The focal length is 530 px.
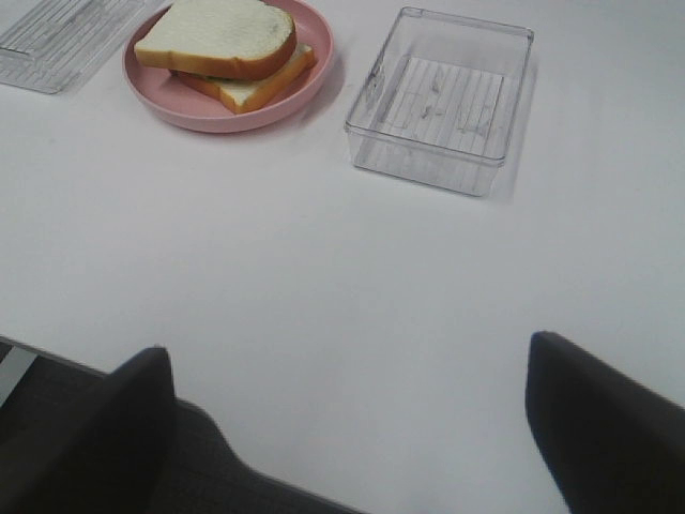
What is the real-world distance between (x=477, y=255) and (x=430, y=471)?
0.547ft

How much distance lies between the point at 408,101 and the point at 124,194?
0.906 feet

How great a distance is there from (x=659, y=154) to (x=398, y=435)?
13.70 inches

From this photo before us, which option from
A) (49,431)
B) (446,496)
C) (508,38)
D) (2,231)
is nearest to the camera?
(49,431)

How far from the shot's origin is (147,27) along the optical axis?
0.551 m

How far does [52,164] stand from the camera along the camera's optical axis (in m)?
0.478

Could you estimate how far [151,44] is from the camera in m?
0.492

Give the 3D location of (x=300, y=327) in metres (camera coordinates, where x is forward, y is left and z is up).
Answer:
(0.382, 0.030, -0.064)

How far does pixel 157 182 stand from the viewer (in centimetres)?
46.3

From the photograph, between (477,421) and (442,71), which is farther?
(442,71)

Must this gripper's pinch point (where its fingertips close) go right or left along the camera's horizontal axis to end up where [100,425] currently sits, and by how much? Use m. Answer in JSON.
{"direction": "left", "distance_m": 0.039}

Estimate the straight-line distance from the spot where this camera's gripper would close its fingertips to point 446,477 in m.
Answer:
0.238

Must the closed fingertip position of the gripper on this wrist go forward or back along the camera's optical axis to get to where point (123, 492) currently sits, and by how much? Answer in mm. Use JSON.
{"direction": "back", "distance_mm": 26}

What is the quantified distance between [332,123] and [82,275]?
25.2 cm

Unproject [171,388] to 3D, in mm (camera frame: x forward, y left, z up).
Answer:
(119, 38, -33)

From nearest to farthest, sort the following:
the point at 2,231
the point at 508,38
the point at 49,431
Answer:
the point at 49,431
the point at 2,231
the point at 508,38

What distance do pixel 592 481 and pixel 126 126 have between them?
19.70 inches

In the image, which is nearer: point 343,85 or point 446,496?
point 446,496

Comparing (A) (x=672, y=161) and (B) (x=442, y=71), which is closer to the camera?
(A) (x=672, y=161)

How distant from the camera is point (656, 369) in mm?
362

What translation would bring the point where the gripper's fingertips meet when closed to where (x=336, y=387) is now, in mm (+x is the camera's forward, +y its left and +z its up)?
(235, 4, -68)

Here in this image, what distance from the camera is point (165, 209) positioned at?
0.446 meters

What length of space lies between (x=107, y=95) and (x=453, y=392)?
42.7 centimetres

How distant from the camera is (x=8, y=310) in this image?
39.1 cm

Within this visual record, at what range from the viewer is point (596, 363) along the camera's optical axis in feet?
0.335

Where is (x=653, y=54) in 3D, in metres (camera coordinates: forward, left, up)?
(0.568, -0.327, 0.193)

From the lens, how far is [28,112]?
51.8cm
